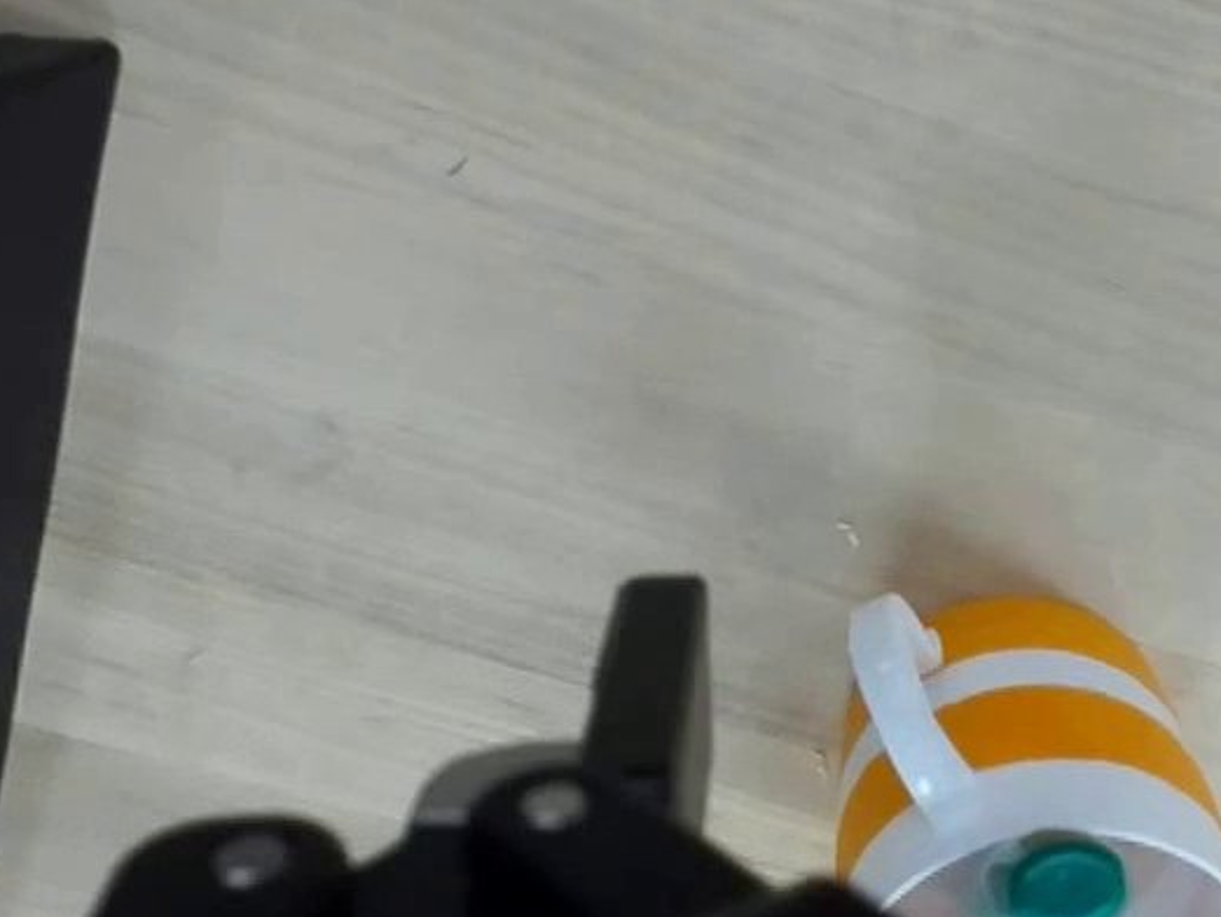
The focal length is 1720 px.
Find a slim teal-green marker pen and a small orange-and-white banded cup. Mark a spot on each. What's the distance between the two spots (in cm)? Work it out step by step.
Slim teal-green marker pen: pixel (1070, 894), depth ≈ 26.2 cm
Small orange-and-white banded cup: pixel (1058, 733), depth ≈ 28.3 cm
Difference across the image ≈ 2.1 cm
Depth difference = 28.3 - 26.2 = 2.1 cm
Distance = √(difference across the image² + depth difference²) = √(2.1² + 2.1²) = 3.0 cm
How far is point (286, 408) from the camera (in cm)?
31.7
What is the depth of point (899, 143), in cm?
30.0
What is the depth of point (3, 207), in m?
0.278
